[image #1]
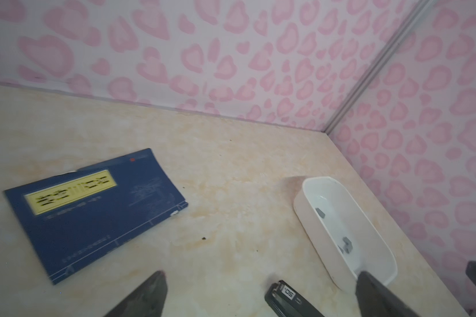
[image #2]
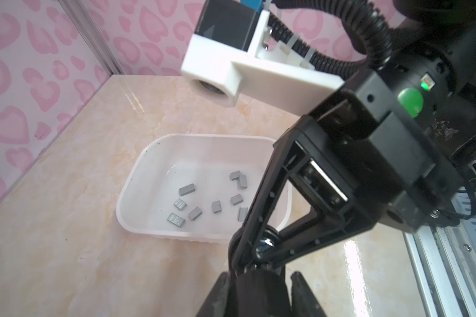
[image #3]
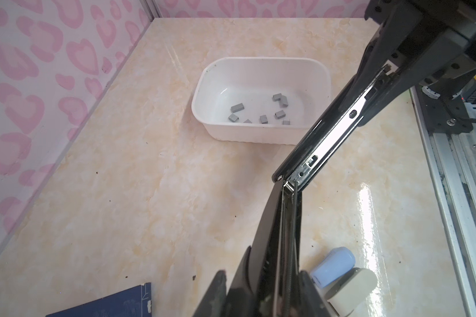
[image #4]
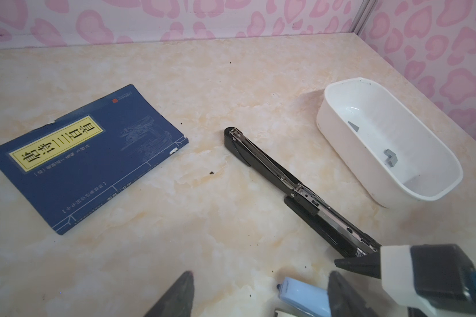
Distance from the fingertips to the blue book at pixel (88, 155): 28.7 centimeters.
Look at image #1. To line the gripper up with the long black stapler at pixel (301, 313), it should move 6.5 centimeters to the right and 21.8 centimeters down.
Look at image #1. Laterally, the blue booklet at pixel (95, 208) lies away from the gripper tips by 23.4 centimeters to the left.
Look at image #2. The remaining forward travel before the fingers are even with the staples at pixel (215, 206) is 20.5 centimeters.
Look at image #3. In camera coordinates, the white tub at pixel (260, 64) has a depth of 39.3 centimeters.
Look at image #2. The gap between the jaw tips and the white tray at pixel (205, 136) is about 27.5 centimeters.
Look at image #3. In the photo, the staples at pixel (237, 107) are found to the left of the gripper.
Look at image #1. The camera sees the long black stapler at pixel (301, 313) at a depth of 28.8 centimeters.
